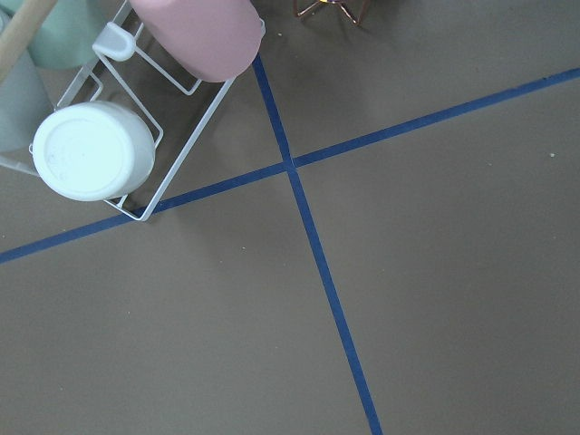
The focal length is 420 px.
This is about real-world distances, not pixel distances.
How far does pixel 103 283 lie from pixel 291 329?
0.182 meters

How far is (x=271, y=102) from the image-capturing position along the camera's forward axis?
0.406m

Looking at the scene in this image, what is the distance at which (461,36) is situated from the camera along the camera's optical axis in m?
0.409

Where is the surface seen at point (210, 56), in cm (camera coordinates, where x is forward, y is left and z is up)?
(31.5, 6.0, 12.2)

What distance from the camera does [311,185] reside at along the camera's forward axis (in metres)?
0.402

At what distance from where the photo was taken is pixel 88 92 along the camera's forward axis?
400 mm

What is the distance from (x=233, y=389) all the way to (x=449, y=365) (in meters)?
0.202

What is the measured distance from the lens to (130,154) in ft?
0.834

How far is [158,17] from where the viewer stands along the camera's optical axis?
0.268m

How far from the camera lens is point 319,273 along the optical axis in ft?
1.305

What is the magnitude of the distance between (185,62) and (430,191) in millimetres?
246

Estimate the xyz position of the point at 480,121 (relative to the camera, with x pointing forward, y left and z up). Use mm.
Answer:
(405, -183, 94)

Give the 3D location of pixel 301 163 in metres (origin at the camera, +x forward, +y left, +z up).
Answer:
(0.403, -0.010, 0.054)

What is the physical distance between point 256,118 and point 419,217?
0.182 metres

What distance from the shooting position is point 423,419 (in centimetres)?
39.1

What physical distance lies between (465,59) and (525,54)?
0.059 metres

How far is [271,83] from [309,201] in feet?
0.393

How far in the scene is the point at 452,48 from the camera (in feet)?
1.339
